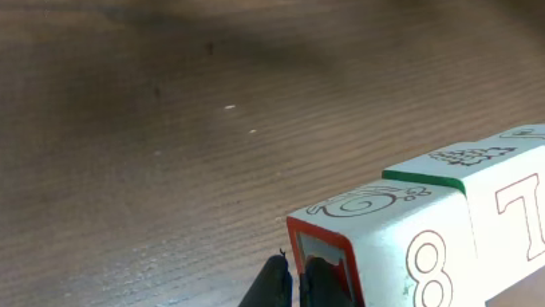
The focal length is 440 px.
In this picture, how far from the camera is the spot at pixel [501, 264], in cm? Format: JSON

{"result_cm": 9.6}

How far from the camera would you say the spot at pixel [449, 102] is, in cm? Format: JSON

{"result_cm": 27.8}

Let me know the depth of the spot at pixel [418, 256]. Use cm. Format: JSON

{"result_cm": 8.7}

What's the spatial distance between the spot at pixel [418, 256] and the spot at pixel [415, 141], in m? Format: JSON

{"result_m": 0.193}

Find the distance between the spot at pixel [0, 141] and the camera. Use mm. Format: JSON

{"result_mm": 205}

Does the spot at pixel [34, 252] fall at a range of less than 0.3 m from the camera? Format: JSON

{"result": true}

